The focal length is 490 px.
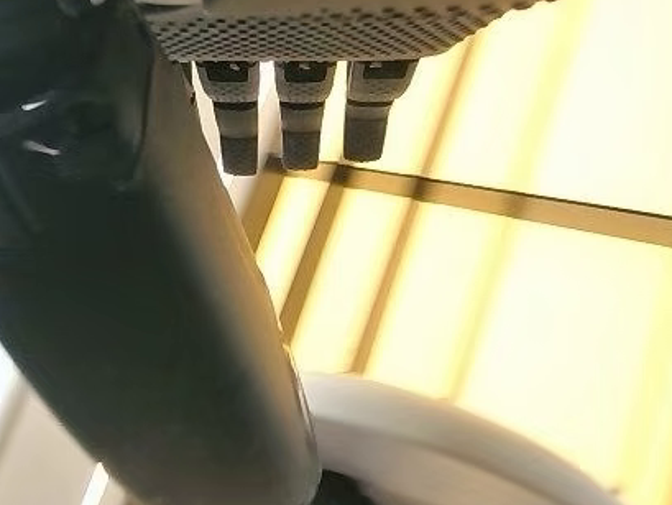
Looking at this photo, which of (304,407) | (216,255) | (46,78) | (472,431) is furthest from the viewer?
(472,431)

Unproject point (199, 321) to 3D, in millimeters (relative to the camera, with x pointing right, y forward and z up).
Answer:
(-19, 68, -10)

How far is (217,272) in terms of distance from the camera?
0.221ft

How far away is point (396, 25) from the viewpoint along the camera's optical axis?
0.069 metres

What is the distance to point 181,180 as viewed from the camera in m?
0.059

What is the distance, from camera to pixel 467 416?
0.693ft

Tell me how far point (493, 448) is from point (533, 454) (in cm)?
1.8

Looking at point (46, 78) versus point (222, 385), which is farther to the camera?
point (222, 385)

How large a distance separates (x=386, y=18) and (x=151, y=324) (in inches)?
2.02

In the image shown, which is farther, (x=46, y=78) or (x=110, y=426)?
(x=110, y=426)

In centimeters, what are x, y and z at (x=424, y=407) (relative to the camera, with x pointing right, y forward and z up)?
(3.4, 20.5, -6.1)

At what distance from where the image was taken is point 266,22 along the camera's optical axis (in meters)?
0.066

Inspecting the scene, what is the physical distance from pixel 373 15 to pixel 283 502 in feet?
0.323

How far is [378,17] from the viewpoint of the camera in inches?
2.59

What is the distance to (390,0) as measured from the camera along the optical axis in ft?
0.198

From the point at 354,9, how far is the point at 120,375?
5.8 centimetres

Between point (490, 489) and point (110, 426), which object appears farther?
point (490, 489)

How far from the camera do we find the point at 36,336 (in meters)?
0.059

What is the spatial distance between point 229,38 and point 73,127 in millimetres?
32

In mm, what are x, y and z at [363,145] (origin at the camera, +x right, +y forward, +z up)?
(8, 162, 34)

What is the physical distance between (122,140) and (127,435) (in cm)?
5.0

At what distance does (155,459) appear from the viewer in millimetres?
84

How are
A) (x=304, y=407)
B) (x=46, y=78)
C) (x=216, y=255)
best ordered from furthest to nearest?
(x=304, y=407), (x=216, y=255), (x=46, y=78)
